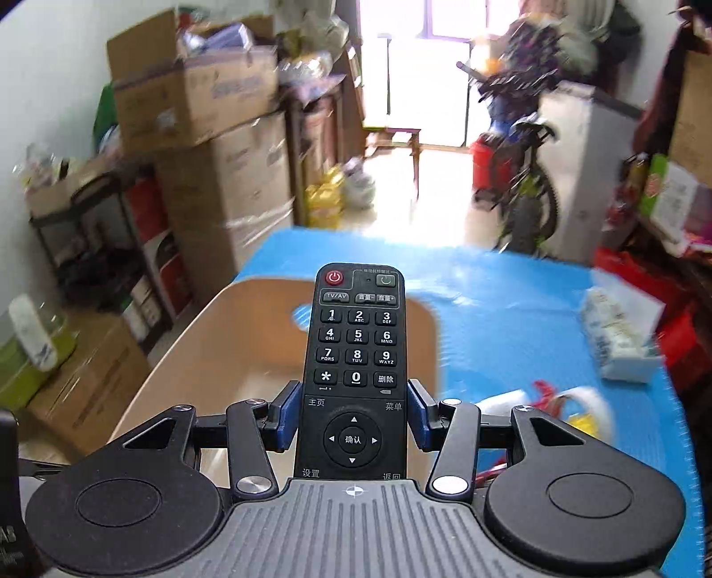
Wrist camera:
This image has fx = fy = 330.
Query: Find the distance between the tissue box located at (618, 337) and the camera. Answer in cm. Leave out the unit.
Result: 31.2
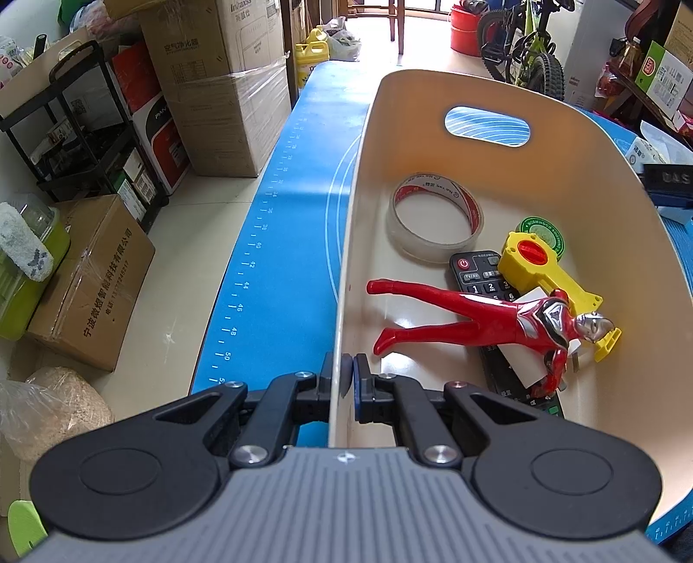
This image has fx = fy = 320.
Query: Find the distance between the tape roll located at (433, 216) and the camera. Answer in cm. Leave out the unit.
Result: 27.8
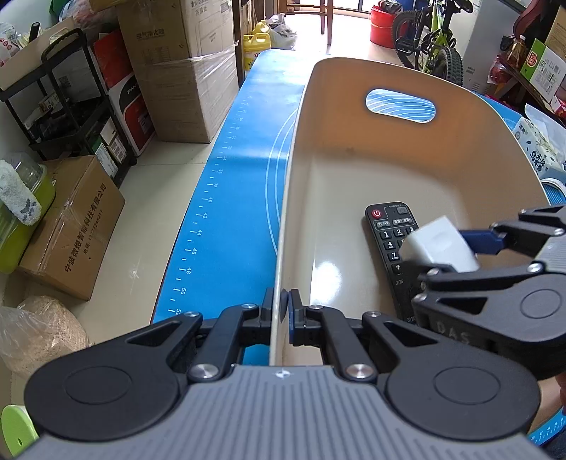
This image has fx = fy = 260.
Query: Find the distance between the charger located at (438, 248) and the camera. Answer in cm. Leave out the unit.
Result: 15.4
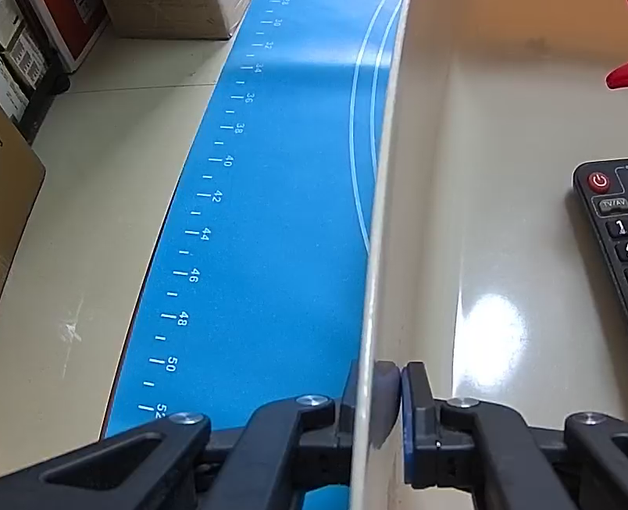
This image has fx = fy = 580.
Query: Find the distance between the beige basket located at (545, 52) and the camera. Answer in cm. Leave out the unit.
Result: 26.8
